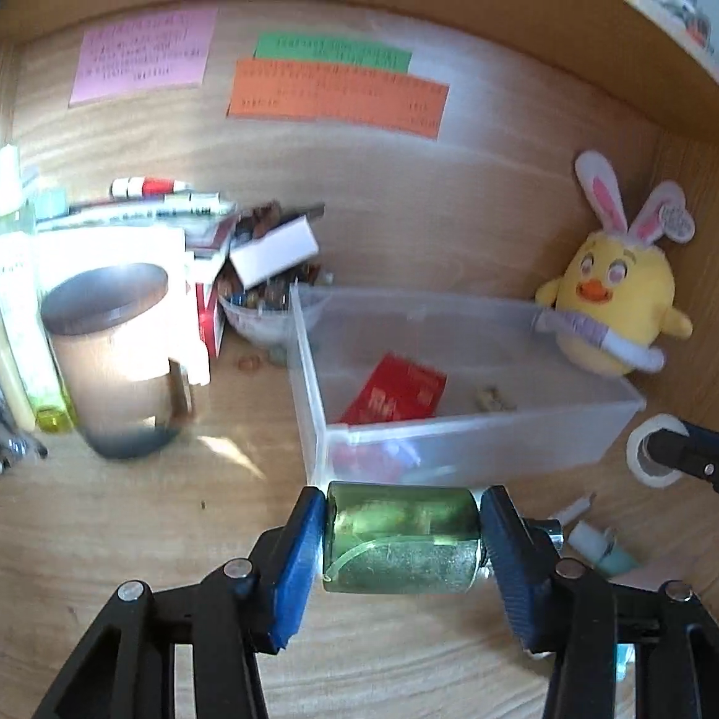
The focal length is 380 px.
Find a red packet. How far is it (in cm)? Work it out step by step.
Pixel: (403, 389)
Edge pixels: (364, 387), (433, 413)
Span in pixels = √((433 - 364)² + (413 - 387)²) = 74 px
Actual span ≈ 5.5 cm
Distance from the camera = focal length × actual span / span in pixels = 380 × 5.5 / 74 = 28.2 cm
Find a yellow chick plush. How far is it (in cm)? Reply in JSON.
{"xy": [616, 286], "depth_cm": 35.9}
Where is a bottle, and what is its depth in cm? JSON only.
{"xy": [390, 540], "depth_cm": 10.2}
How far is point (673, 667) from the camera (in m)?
0.042
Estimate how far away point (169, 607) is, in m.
0.063
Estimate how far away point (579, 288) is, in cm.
39.6
